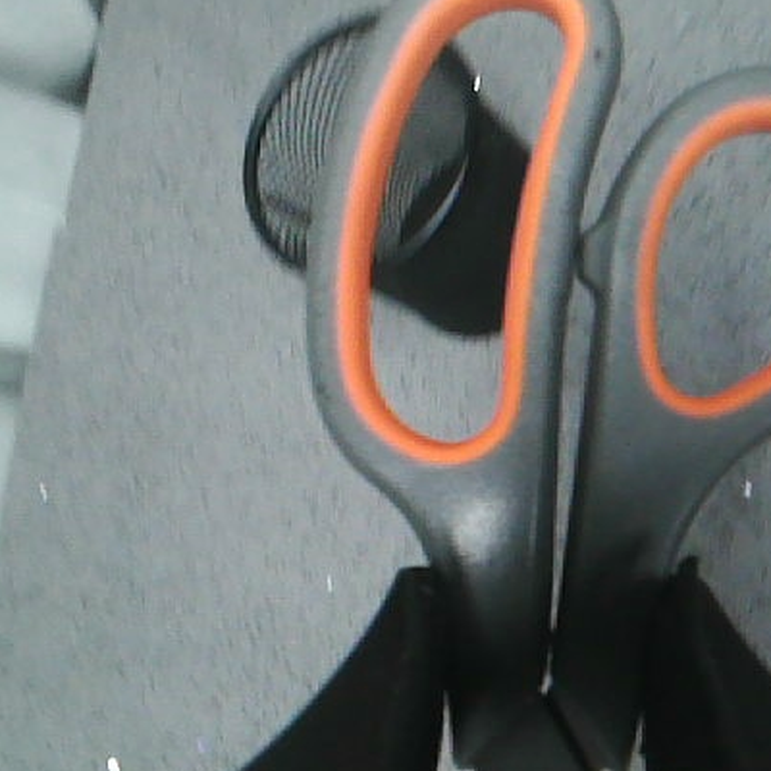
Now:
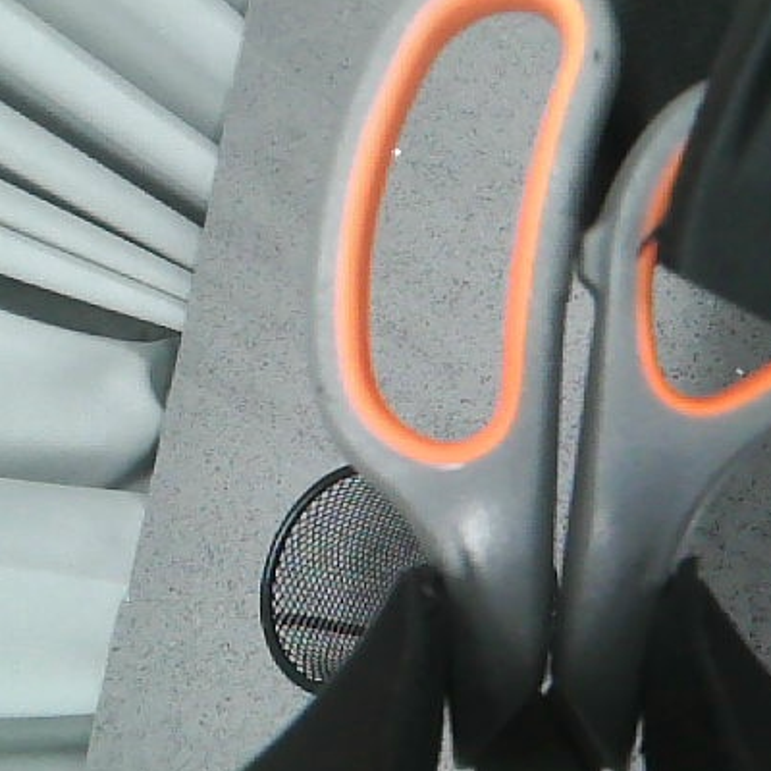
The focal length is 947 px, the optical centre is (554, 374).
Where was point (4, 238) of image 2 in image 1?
out of view
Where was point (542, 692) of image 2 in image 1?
moved
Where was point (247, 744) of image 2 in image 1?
[209, 370]
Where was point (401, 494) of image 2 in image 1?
moved
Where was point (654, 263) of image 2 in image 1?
moved
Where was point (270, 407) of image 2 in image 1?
[232, 12]
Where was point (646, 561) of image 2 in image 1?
moved
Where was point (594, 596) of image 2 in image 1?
moved
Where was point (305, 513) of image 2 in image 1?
[292, 80]
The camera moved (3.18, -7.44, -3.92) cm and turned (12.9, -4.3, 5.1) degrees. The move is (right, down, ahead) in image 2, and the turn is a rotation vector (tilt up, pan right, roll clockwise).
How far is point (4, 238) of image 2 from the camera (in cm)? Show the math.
Match in image 1: out of view, so can't triangulate
Depth ~ 52.8 cm
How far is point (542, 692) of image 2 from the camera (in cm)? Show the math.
Match in image 1: it moved, so can't triangulate
Depth ~ 11.5 cm
